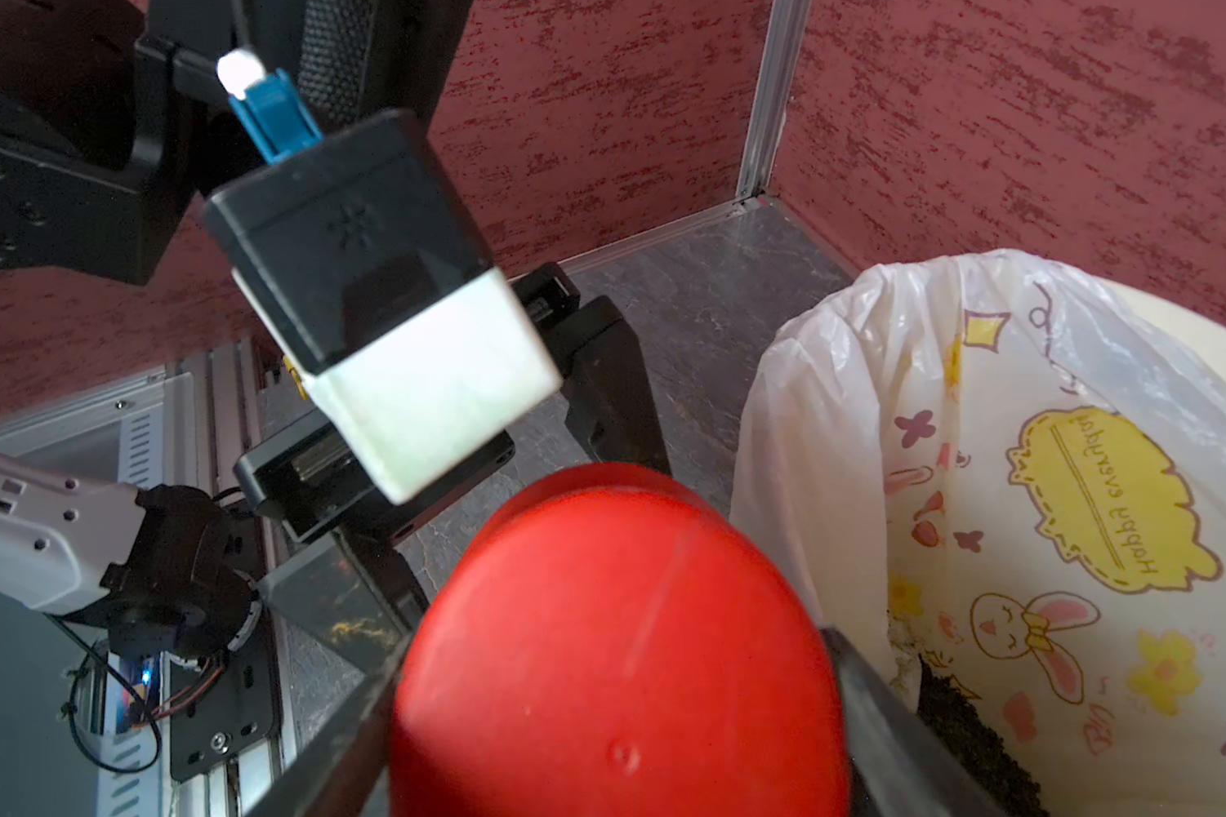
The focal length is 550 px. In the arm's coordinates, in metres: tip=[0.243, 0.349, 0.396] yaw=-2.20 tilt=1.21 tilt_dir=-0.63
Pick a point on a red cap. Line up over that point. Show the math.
Red cap: pixel (622, 712)
Going straight down, the gripper lands at: (613, 670)
Error right in the picture: about 0.001 m
Error up in the picture: about -0.012 m
Picture right, in the arm's axes = (cos(yaw), sin(yaw)) = (cos(-2.20), sin(-2.20)) = (-0.589, -0.808)
Picture up, in the arm's axes = (-sin(yaw), cos(yaw)) = (0.808, -0.589)
Move = error right * picture right + error up * picture up = 0.001 * (-0.589, -0.808) + (-0.012) * (0.808, -0.589) = (-0.010, 0.006) m
New position = tip + move = (0.243, 0.349) + (-0.010, 0.006) = (0.233, 0.355) m
Length of the move = sqrt((-0.010)^2 + 0.006^2) = 0.012 m
Lined up already (within 0.02 m)? 0.012 < 0.02, so yes
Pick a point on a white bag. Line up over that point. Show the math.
White bag: pixel (1014, 487)
Going straight down, the gripper lands at: (613, 670)
Error right in the picture: about 0.223 m
Error up in the picture: about 0.132 m
Picture right, in the arm's axes = (cos(yaw), sin(yaw)) = (cos(-2.20), sin(-2.20)) = (-0.589, -0.808)
Picture up, in the arm's axes = (-sin(yaw), cos(yaw)) = (0.808, -0.589)
Move = error right * picture right + error up * picture up = 0.223 * (-0.589, -0.808) + 0.132 * (0.808, -0.589) = (-0.025, -0.258) m
New position = tip + move = (0.243, 0.349) + (-0.025, -0.258) = (0.218, 0.091) m
Length of the move = sqrt((-0.025)^2 + (-0.258)^2) = 0.259 m
Lined up already (within 0.02 m)? 0.259 >= 0.02, so no
